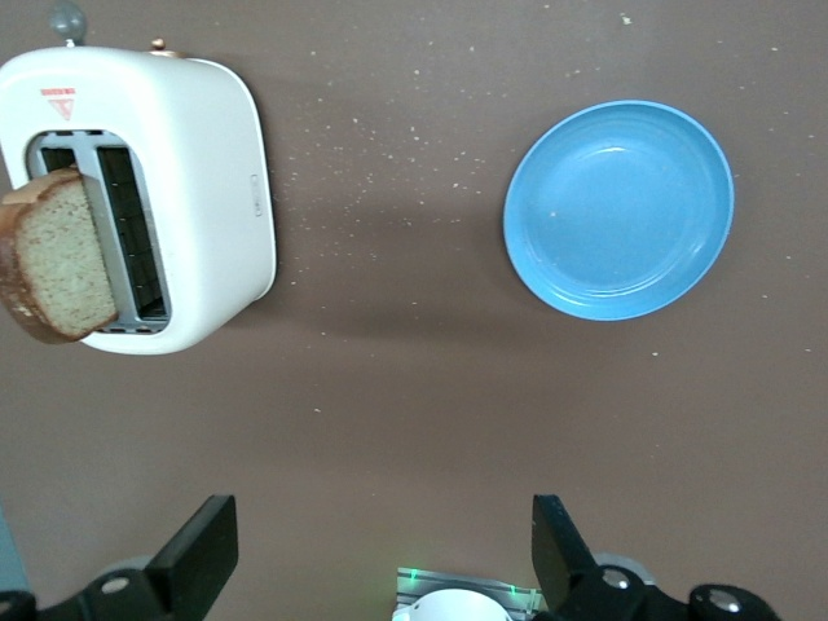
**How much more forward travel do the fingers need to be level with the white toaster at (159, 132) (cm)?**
Roughly 18.6 cm.

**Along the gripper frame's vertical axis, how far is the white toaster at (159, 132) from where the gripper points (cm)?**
It's 17.0 cm up in the gripper's frame.

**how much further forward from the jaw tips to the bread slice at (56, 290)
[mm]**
168 mm in the pointing direction.

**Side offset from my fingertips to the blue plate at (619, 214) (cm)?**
About 19.5 cm to the right.

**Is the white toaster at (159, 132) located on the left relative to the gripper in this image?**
yes

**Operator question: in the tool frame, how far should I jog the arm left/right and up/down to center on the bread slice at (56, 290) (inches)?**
The gripper should go 9.0 in to the left and 2.5 in up.

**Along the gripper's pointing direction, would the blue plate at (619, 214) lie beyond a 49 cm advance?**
no

